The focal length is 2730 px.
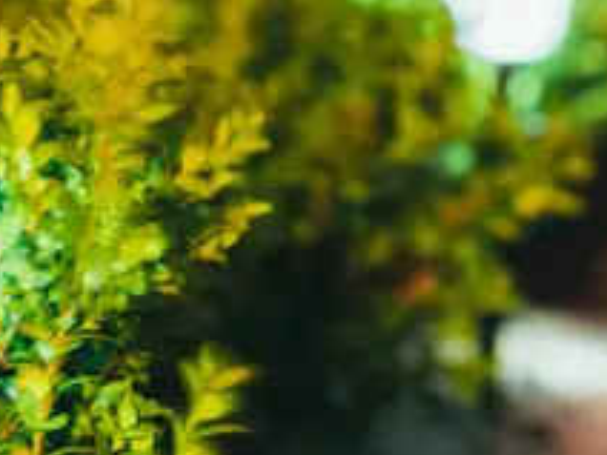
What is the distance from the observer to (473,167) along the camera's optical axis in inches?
276

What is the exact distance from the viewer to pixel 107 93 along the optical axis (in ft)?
15.1

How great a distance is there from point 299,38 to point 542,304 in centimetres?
248

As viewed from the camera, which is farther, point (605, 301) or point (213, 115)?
point (605, 301)

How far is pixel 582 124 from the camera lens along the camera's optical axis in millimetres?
8180

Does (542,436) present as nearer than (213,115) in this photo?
No

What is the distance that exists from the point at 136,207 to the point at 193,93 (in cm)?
149

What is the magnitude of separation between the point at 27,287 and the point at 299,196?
2441mm

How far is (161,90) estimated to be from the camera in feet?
15.9

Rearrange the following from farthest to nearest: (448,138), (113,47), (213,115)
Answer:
(448,138) > (213,115) > (113,47)

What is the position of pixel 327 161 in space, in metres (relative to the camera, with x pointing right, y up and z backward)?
(0.06, 0.16, -6.68)

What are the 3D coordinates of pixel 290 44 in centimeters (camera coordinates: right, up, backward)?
(-3, 46, -689)

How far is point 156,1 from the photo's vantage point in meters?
4.94

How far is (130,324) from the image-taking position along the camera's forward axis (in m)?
4.45

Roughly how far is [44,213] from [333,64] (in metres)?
2.78

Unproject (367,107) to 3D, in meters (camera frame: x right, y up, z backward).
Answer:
(0.16, 0.30, -6.92)

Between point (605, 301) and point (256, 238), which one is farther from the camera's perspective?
point (605, 301)

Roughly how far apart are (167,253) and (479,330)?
2.72 meters

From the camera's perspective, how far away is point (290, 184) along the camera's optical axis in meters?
6.50

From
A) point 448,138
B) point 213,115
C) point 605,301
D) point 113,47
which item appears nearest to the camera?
point 113,47

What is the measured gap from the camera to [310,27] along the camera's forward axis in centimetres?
684

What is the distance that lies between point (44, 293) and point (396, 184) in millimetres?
2550

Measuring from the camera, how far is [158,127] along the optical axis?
510 centimetres
